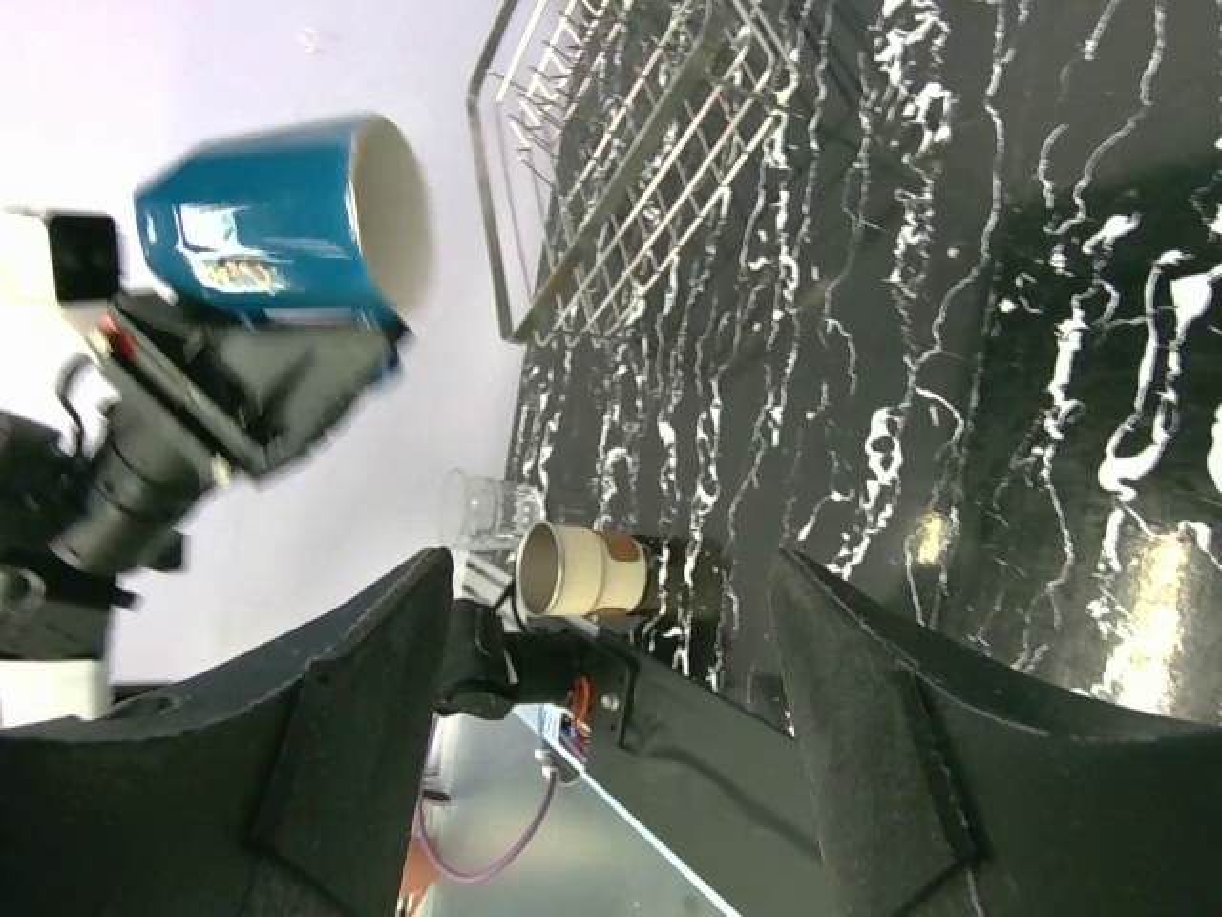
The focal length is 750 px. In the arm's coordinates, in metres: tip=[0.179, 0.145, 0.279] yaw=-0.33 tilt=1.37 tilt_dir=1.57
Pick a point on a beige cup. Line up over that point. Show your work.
Beige cup: pixel (575, 572)
Where the gripper would land: (1205, 627)
Error right in the picture ≈ -0.374 m
Error up in the picture ≈ 0.074 m
Picture right, in the arm's axes = (cos(yaw), sin(yaw)) = (cos(-0.33), sin(-0.33)) = (0.946, -0.324)
Picture up, in the arm's axes = (-sin(yaw), cos(yaw)) = (0.324, 0.946)
Move = error right · picture right + error up · picture up = -0.374 · (0.946, -0.324) + 0.074 · (0.324, 0.946) = (-0.330, 0.191) m
New position = tip + move = (0.179, 0.145) + (-0.330, 0.191) = (-0.151, 0.336) m
Length of the move = √((-0.330)² + 0.191²) = 0.381 m
Already lined up (within 0.02 m)? 0.381 ≥ 0.02, so no
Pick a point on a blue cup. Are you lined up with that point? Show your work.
Blue cup: pixel (291, 220)
Where the gripper would land: (1205, 627)
Error right in the picture ≈ -0.148 m
Error up in the picture ≈ 0.153 m
Picture right, in the arm's axes = (cos(yaw), sin(yaw)) = (cos(-0.33), sin(-0.33)) = (0.946, -0.324)
Picture up, in the arm's axes = (-sin(yaw), cos(yaw)) = (0.324, 0.946)
Move = error right · picture right + error up · picture up = -0.148 · (0.946, -0.324) + 0.153 · (0.324, 0.946) = (-0.090, 0.193) m
New position = tip + move = (0.179, 0.145) + (-0.090, 0.193) = (0.089, 0.338) m
Length of the move = √((-0.090)² + 0.193²) = 0.213 m
Lined up (within 0.02 m)? 0.213 ≥ 0.02, so no
